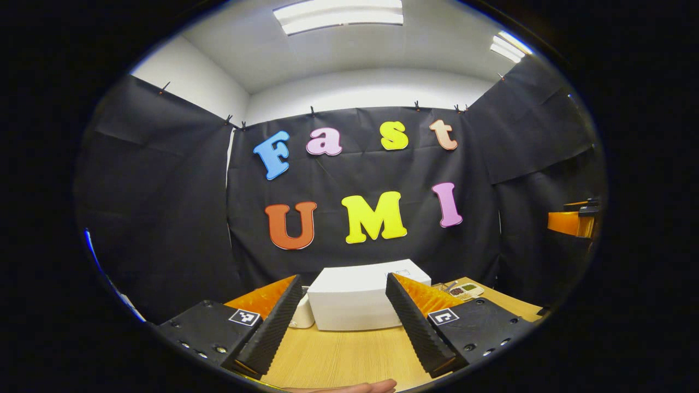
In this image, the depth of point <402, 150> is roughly 98.1 centimetres.
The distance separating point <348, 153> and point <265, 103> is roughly 122.1 centimetres.
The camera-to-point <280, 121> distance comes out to 102.2 centimetres.
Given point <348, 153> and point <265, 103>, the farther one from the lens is point <265, 103>.
